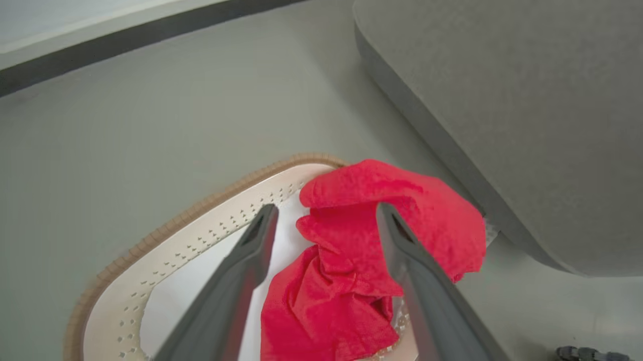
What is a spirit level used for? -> It is used to check whether a surface is level or upright.
does the camera sit more than 20 cm from the point at 66,125
(Y/N) -> Y
Need the closer of the point at 501,288 and the point near 287,241 to the camera. -> The point near 287,241
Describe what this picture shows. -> Two dark gripper fingers reach over a pale basket with small holes that holds a crumpled red cloth, on a grey floor beside a large grey block-like object.
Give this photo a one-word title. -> Laundry
How much distance separates the camera from the point at 86,257? -> 31.6 cm
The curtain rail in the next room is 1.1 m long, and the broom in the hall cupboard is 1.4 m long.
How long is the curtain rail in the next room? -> 1.1 m
